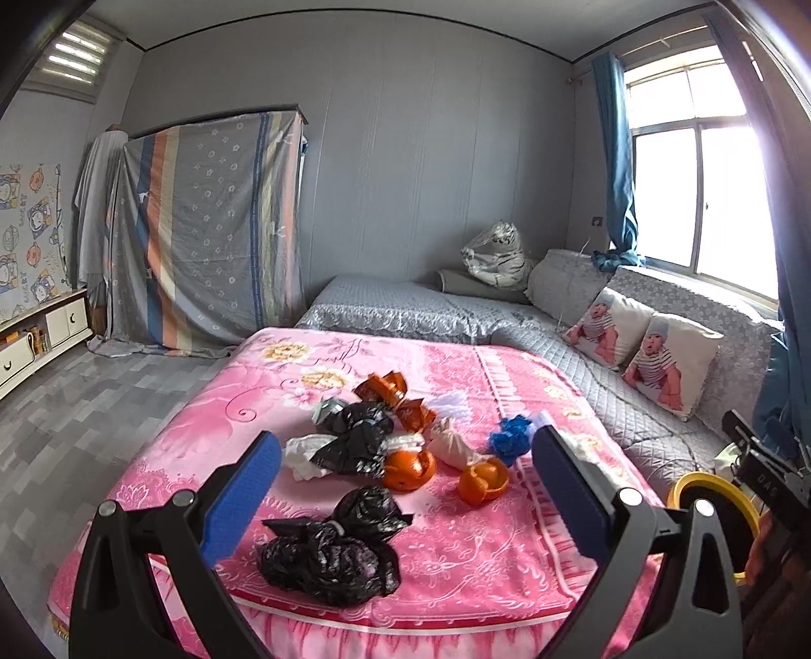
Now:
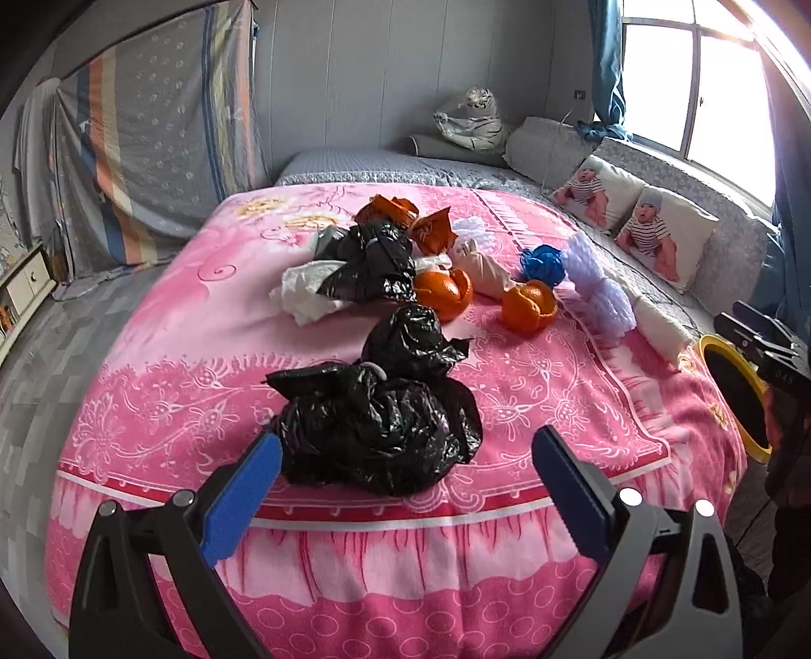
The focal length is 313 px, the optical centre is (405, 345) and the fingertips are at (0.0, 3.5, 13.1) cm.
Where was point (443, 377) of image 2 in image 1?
[381, 540]
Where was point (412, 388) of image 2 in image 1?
[352, 545]
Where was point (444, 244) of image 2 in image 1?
[421, 424]
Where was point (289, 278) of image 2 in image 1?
[292, 445]
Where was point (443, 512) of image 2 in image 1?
[363, 623]
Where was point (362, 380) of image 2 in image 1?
[319, 537]
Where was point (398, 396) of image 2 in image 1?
[342, 549]
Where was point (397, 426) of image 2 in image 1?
[333, 567]
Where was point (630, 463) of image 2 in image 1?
[528, 614]
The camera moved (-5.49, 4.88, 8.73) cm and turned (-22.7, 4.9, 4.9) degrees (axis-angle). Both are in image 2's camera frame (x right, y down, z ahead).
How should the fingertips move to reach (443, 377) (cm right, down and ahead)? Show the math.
In image 1: (381, 540)
Lens distortion: large, but it mostly cancels out here
Corrected for the turn = (381, 540) rotated by (22.7, -4.9, -4.9) degrees = (369, 399)
Parallax in x = 369 - 443 = -74 px
Pixels from centre = 369 - 405 = -36 px
Depth = (focal length × move right - pixels from centre × move ahead) / parallax = (313 × (-5.49) - (-36) × 8.73) / (-74) = (-1718.37 - (-314.28)) / (-74) = -1404.09 / (-74) = 19.0 cm
Right of the camera = (x - centre x) × depth / focal length = (443 - 405) × 19.0 / 313 = 2.3 cm
Down from the camera = (y - centre y) × depth / focal length = (377 - 345) × 19.0 / 313 = 1.9 cm
Offset = (right, down, depth) - fingertips = (2.3, 1.9, 19.0) - (0.0, 3.5, 13.1) = (2.3, -1.6, 5.9) cm
Is that point where the fingertips would close? no
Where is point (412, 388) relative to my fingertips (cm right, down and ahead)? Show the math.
In image 1: (352, 545)
Lens distortion: too large to triangulate
Estimated depth ≈ 16.0 cm
Right of the camera = (x - centre x) × depth / focal length = (412 - 405) × 16.0 / 313 = 0.4 cm
Down from the camera = (y - centre y) × depth / focal length = (388 - 345) × 16.0 / 313 = 2.2 cm
Offset = (right, down, depth) - fingertips = (0.4, 2.2, 16.0) - (0.0, 3.5, 13.1) = (0.4, -1.3, 2.9) cm
Is that point where the fingertips would close? no
